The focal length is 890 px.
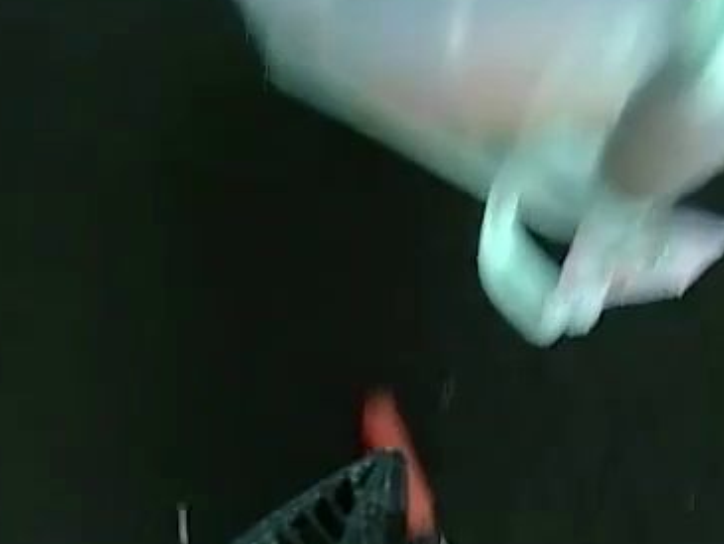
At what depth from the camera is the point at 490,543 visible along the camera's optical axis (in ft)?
0.945

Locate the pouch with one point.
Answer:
(486, 14)

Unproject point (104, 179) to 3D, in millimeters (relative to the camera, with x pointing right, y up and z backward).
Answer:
(-83, 29, -310)

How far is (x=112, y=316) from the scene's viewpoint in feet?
0.993

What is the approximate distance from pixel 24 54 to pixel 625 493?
24.7 cm

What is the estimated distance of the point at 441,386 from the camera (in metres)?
0.298

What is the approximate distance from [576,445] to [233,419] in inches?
4.51

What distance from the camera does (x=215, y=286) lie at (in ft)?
0.995

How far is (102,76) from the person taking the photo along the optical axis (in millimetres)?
316

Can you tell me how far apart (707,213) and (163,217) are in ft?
0.607

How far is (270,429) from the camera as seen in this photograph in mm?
296

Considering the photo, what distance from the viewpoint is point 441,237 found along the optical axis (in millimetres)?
305

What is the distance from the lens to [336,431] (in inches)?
11.64

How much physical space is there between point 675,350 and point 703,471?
0.043m

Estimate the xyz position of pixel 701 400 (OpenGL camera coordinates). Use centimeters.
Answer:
(11.6, -4.4, -29.5)
